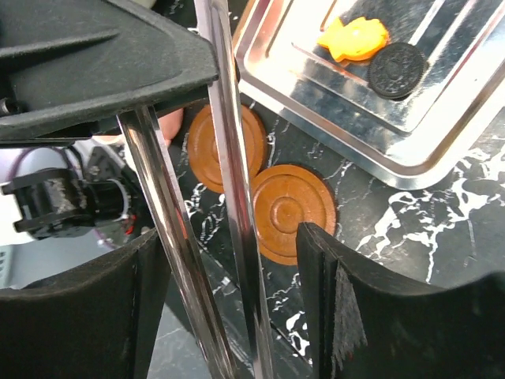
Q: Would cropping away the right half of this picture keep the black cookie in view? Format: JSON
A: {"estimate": "no"}
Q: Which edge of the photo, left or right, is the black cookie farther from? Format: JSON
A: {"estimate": "left"}
